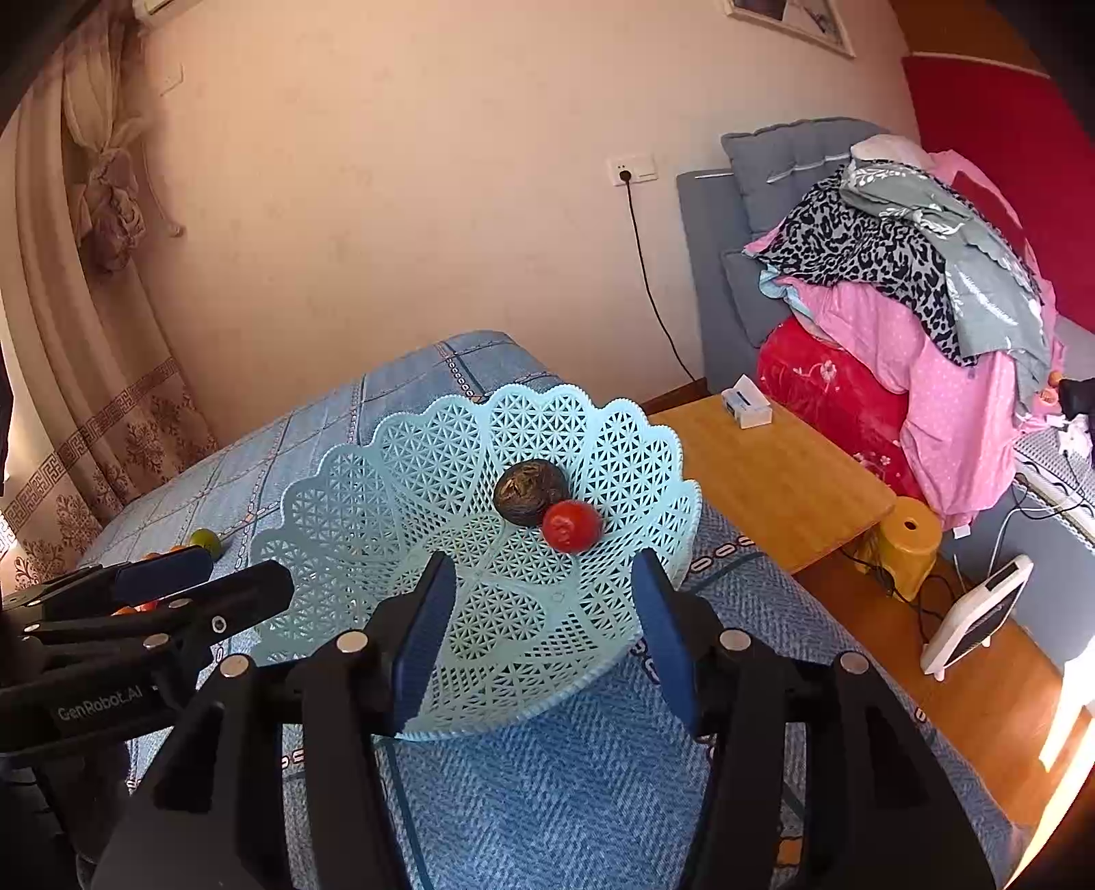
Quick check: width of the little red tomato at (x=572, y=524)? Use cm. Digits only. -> 2.9
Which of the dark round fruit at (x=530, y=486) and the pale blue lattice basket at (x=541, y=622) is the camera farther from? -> dark round fruit
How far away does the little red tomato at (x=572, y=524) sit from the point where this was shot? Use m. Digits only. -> 0.196
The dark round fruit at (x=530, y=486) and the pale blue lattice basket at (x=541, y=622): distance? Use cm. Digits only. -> 7.3
